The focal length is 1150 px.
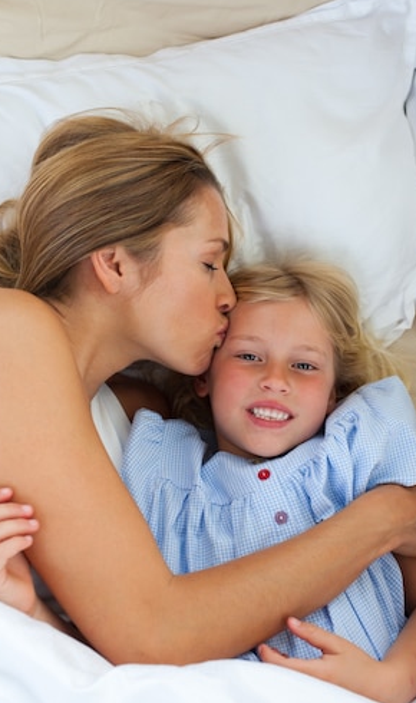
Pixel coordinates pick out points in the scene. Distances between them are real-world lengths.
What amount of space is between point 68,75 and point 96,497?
0.76m

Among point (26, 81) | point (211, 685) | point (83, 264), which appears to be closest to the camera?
point (211, 685)

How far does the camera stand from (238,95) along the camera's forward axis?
1694 millimetres

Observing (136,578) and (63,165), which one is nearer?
(136,578)

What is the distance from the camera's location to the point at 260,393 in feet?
4.91

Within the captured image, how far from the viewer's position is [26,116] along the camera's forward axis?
1612 millimetres

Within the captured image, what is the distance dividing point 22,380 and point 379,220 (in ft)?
2.45

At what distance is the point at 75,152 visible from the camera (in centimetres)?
144

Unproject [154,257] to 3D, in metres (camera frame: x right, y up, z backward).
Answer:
(-0.07, 0.11, -1.41)

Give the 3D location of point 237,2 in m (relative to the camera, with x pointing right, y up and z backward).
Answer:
(0.05, 0.56, -1.84)

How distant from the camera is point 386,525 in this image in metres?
1.38

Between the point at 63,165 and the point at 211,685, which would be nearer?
the point at 211,685

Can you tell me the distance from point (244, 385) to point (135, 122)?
394 millimetres

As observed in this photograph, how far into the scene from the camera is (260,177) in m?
1.69

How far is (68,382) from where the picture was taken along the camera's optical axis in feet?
3.99

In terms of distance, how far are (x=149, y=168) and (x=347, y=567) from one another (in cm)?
54

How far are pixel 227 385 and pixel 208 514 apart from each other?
17 cm

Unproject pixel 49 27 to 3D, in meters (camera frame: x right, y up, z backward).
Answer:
(-0.24, 0.49, -1.73)

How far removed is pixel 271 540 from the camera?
1430 millimetres

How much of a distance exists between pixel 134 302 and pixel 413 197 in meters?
0.59

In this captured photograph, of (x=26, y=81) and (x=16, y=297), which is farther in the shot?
(x=26, y=81)

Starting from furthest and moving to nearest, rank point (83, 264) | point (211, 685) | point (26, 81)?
point (26, 81)
point (83, 264)
point (211, 685)

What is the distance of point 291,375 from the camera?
1523mm
